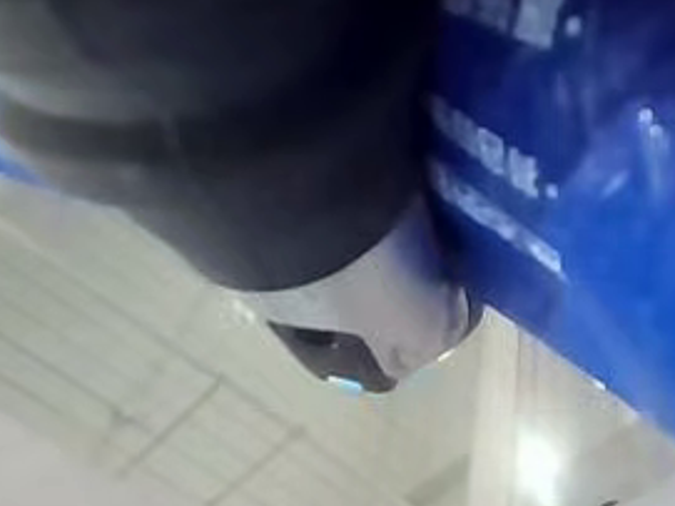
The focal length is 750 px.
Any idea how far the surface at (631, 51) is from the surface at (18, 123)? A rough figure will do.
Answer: 2 inches
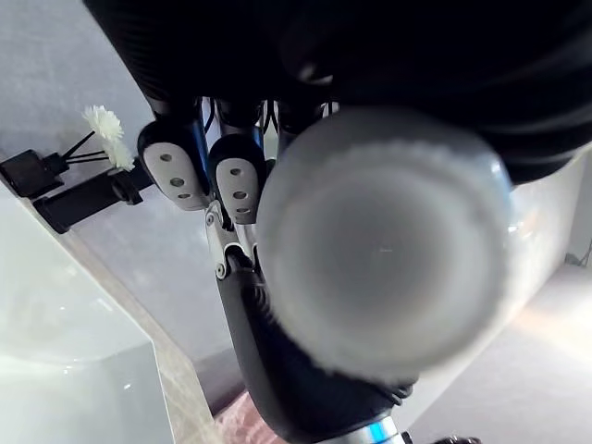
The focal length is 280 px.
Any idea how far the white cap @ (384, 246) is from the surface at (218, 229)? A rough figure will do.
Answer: 4 inches
